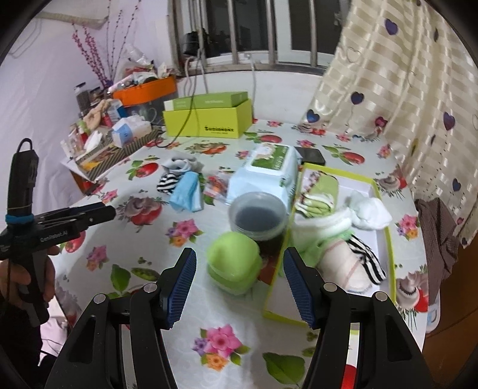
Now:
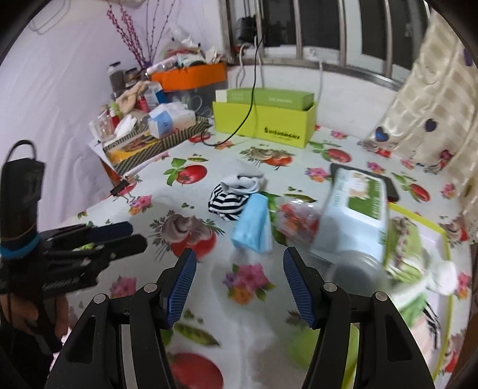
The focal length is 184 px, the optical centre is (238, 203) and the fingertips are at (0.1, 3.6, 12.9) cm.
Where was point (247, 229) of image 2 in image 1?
[179, 193]
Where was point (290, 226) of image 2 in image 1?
[213, 189]
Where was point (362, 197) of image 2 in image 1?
[267, 158]
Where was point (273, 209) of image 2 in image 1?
[204, 183]
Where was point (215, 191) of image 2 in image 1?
[162, 176]
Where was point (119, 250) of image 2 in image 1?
[96, 216]
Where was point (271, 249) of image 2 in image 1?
[200, 207]
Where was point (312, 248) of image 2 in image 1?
[227, 199]
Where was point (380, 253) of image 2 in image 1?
[281, 193]
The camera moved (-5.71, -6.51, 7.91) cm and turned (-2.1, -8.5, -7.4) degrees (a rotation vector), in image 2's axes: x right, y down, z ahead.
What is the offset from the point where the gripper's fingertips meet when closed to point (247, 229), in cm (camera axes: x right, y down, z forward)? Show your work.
Same point in image 1: (179, 193)
Lens distortion: small
With the camera's turn undone = (179, 193) rotated by (2.1, 8.5, 7.4) degrees = (210, 181)
Shift in y = 181 - 229 = -48 px
Pixels from centre = 181 - 203 = -22 px
Depth = (focal length * move down - pixels from centre * move ahead) / shift = (184 * (-6.51) - (-22) * 7.91) / (-48) = (-1197.84 - (-174.02)) / (-48) = -1023.82 / (-48) = 21.3 cm
Right of the camera = (x - centre x) * depth / focal length = (247 - 238) * 21.3 / 184 = 1.0 cm
Down from the camera = (y - centre y) * depth / focal length = (229 - 203) * 21.3 / 184 = 3.0 cm
From the fingertips = (right, down, depth) - fingertips = (1.0, 3.0, 21.3) - (0.1, 3.6, 12.9) = (0.9, -0.6, 8.4) cm
Between the fingers? no
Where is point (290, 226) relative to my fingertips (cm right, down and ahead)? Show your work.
Same point in image 1: (213, 189)
Lens distortion: small
With the camera's turn undone = (213, 189) rotated by (2.1, 8.5, 7.4) degrees = (243, 181)
Shift in x = 243 - 290 = -47 px
Pixels from centre = 243 - 238 = 5 px
Depth = (focal length * move right - pixels from centre * move ahead) / shift = (184 * (-5.71) - 5 * 7.91) / (-47) = (-1050.64 - 39.55) / (-47) = -1090.19 / (-47) = 23.2 cm
Right of the camera = (x - centre x) * depth / focal length = (290 - 238) * 23.2 / 184 = 6.6 cm
Down from the camera = (y - centre y) * depth / focal length = (226 - 203) * 23.2 / 184 = 2.9 cm
From the fingertips = (right, down, depth) - fingertips = (6.6, 2.9, 23.2) - (0.1, 3.6, 12.9) = (6.5, -0.7, 10.3) cm
Between the fingers? no
